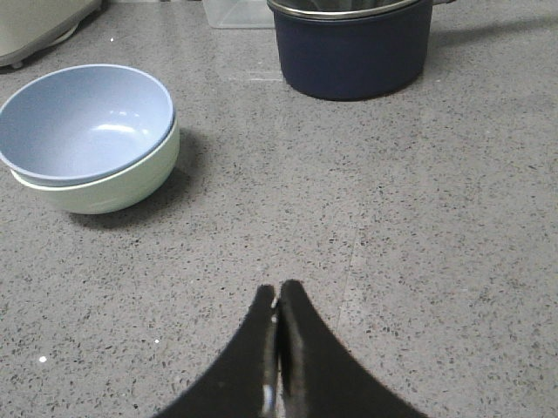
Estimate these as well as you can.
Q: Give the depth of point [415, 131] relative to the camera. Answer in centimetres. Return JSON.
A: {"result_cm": 38.8}
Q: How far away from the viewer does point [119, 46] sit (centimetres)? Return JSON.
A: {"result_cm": 60.7}
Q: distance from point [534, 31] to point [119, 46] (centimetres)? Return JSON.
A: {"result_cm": 52.6}
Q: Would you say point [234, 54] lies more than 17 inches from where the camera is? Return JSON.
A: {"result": true}
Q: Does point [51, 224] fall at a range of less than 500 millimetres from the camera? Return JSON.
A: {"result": true}
